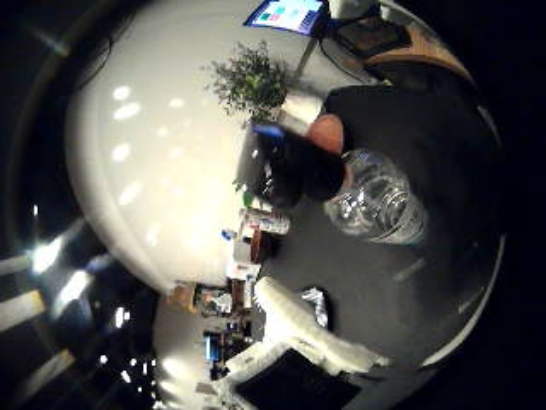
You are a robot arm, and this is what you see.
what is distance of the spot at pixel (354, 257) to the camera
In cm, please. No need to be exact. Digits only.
20
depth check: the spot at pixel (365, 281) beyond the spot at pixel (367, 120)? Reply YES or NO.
NO
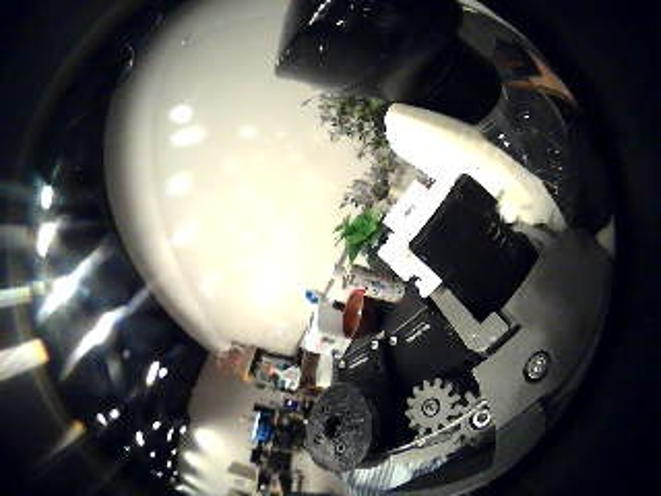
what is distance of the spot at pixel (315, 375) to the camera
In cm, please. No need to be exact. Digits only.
116
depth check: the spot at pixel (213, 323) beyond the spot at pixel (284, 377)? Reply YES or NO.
YES
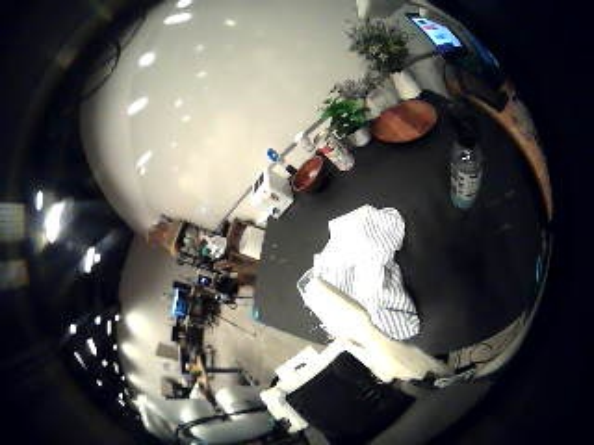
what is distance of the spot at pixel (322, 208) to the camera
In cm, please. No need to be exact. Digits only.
57
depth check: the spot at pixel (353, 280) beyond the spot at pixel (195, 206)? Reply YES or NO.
NO
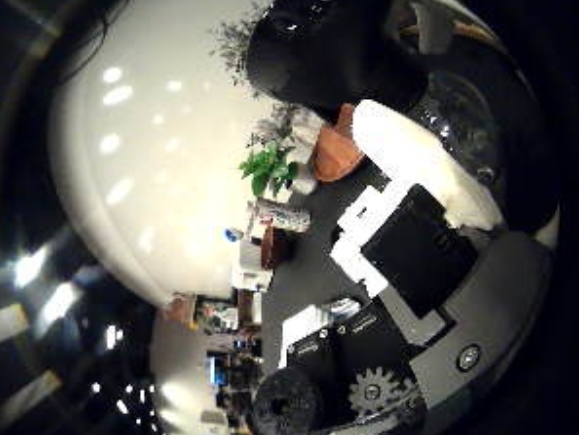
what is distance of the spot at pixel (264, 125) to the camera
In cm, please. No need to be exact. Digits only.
41
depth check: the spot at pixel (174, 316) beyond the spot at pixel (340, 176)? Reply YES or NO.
YES
